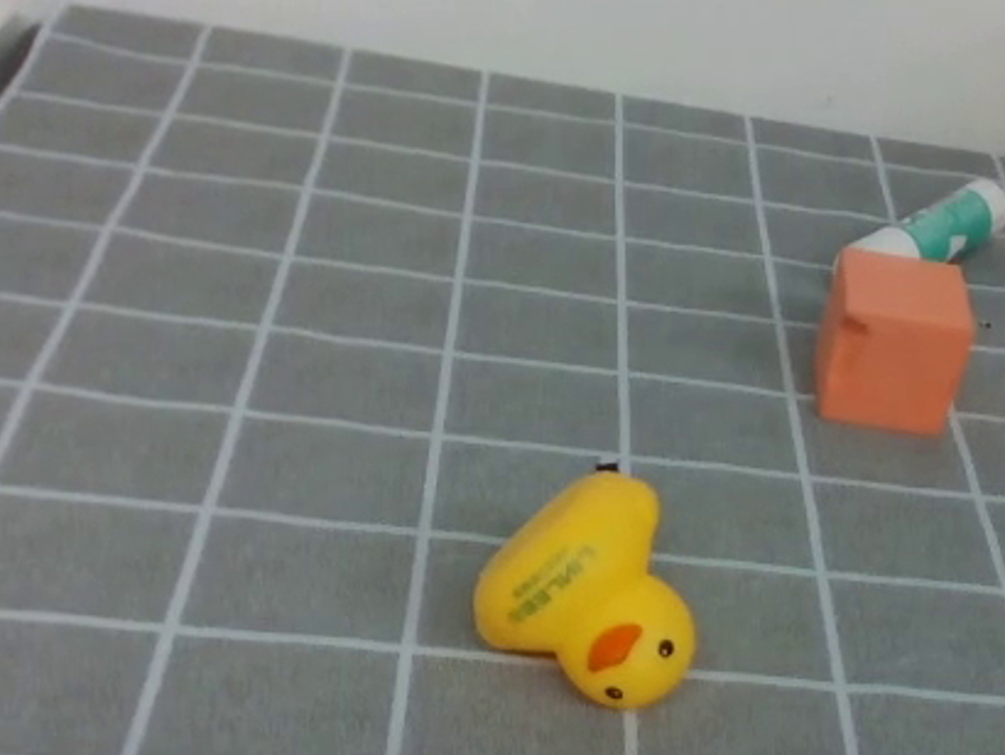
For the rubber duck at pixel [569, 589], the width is 0.045 meters.
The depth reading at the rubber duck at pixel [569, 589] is 0.324 meters.
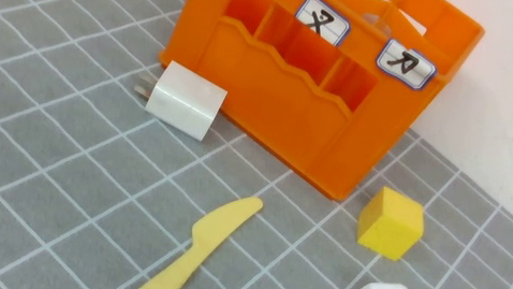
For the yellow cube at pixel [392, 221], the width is 0.048 meters.
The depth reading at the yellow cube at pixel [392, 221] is 0.466 meters.
